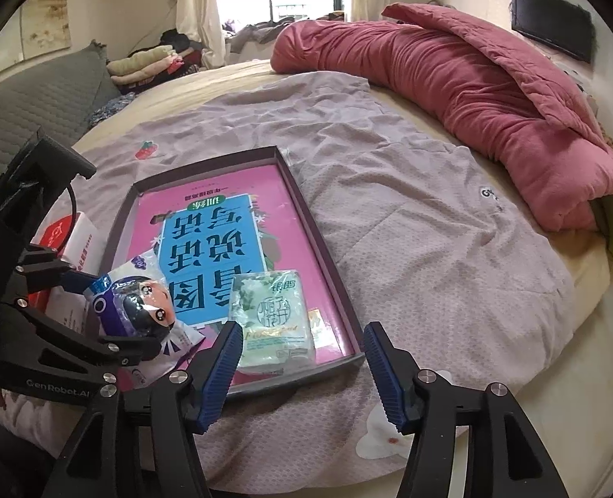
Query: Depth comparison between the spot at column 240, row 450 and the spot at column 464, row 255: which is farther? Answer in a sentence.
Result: Between the spot at column 464, row 255 and the spot at column 240, row 450, the one that lies farther from the camera is the spot at column 464, row 255.
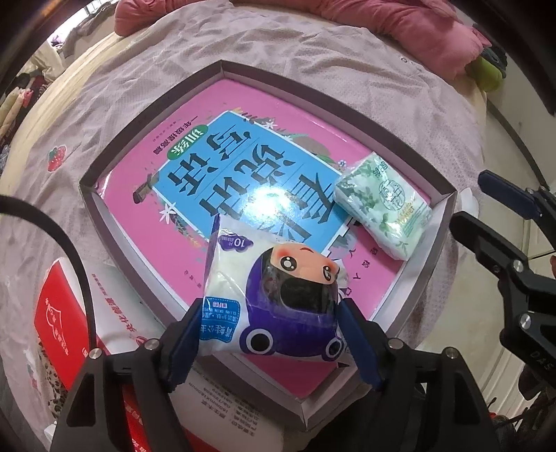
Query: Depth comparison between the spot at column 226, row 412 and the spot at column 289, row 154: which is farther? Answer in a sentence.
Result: Between the spot at column 289, row 154 and the spot at column 226, row 412, the one that lies farther from the camera is the spot at column 289, row 154.
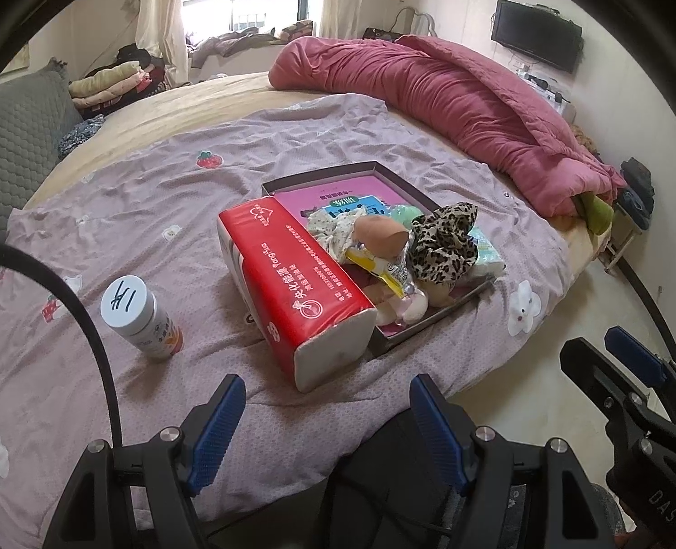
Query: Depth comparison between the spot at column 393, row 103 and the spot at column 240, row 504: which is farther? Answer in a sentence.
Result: Between the spot at column 240, row 504 and the spot at column 393, row 103, the one that lies farther from the camera is the spot at column 393, row 103.
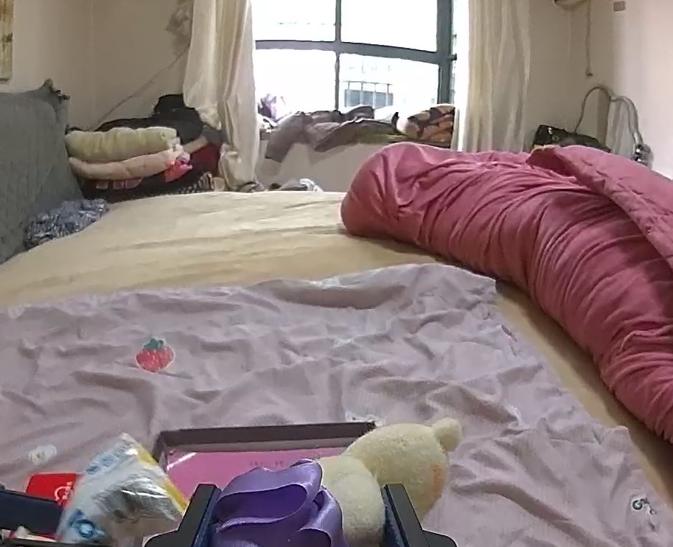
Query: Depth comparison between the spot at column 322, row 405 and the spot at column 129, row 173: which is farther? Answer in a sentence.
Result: Between the spot at column 129, row 173 and the spot at column 322, row 405, the one that lies farther from the camera is the spot at column 129, row 173.
